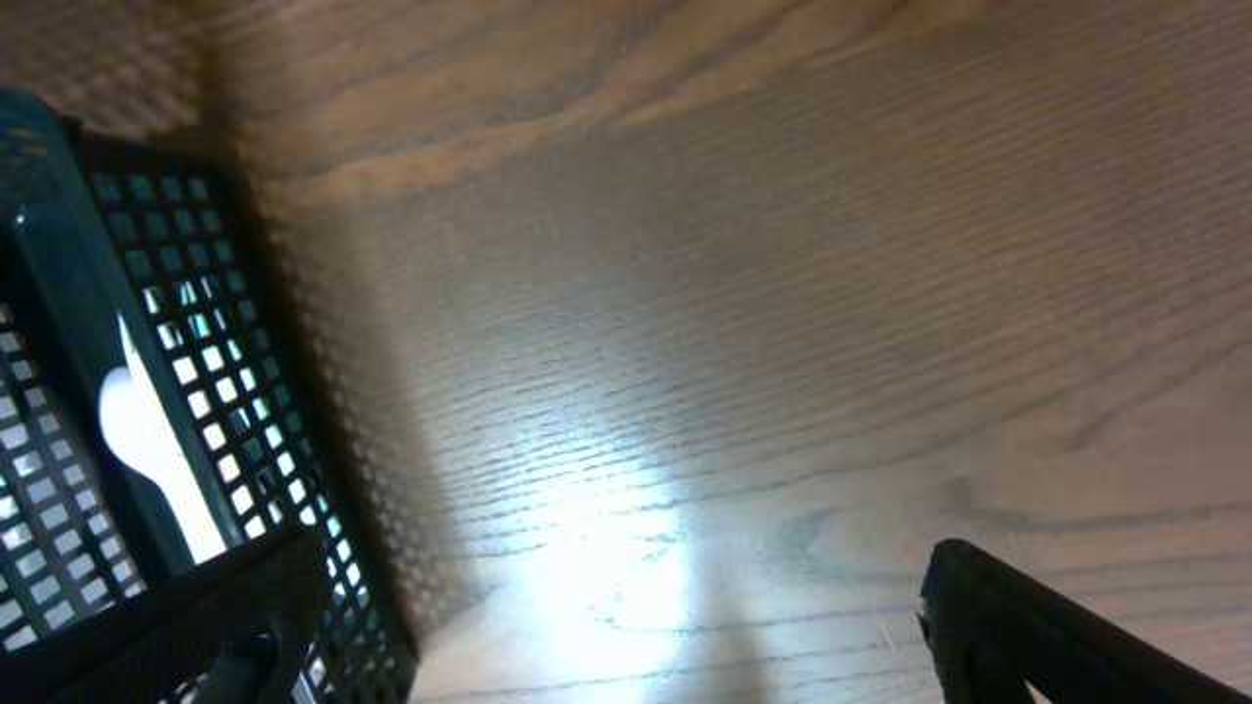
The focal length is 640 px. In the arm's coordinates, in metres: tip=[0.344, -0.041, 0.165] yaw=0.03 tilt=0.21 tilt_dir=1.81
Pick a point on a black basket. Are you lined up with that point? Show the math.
Black basket: pixel (128, 241)
Spot straight below the gripper: (641, 339)
Offset right in the image ≈ -0.157 m
Offset up in the image ≈ 0.044 m
Image right, in the arm's axes = (cos(yaw), sin(yaw)) = (cos(0.03), sin(0.03)) = (1.000, 0.030)
Image up, in the arm's axes = (-sin(yaw), cos(yaw)) = (-0.030, 1.000)
Move = offset right × image right + offset up × image up = -0.157 × (1.000, 0.030) + 0.044 × (-0.030, 1.000) = (-0.158, 0.039) m
Target = tip + move = (0.344, -0.041) + (-0.158, 0.039) = (0.186, -0.002) m
Length of the move = √((-0.158)² + 0.039²) = 0.163 m
Lined up (within 0.02 m)? 0.163 ≥ 0.02, so no
